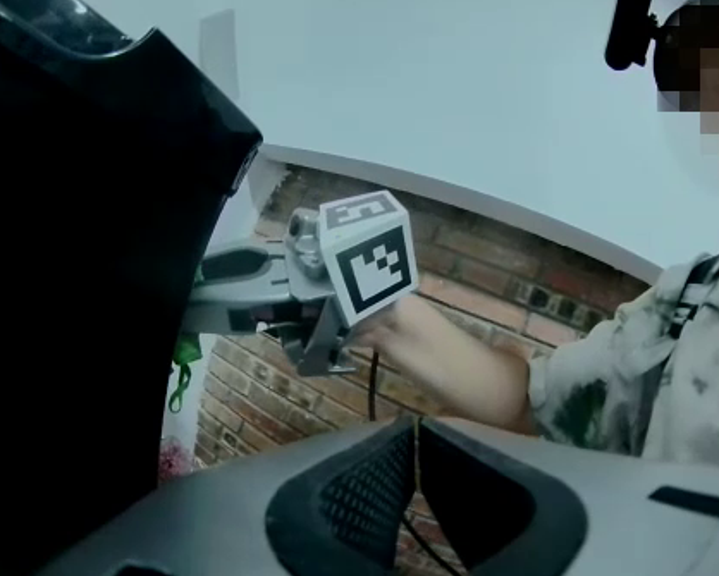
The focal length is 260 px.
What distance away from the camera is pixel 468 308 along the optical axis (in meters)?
0.506

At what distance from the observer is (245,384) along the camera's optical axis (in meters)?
0.653

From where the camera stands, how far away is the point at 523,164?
1.191ft

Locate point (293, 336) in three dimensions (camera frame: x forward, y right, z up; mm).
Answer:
(217, -55, -40)

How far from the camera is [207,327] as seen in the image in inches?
6.72

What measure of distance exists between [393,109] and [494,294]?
1.433 feet

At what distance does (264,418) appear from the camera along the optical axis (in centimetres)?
62.5

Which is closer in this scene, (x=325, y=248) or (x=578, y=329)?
(x=325, y=248)

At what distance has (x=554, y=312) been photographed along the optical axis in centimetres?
44.3

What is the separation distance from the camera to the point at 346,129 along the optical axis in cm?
47.9

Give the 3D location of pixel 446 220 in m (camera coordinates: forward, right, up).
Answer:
(0.543, 0.190, 0.151)

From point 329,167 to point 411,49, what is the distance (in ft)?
1.134

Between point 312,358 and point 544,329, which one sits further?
point 544,329

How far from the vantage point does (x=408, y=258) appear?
0.187 m

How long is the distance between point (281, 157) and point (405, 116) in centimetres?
32.0

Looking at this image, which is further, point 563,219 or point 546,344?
point 546,344

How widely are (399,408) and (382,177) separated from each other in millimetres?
483

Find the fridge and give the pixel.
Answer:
(19,274)
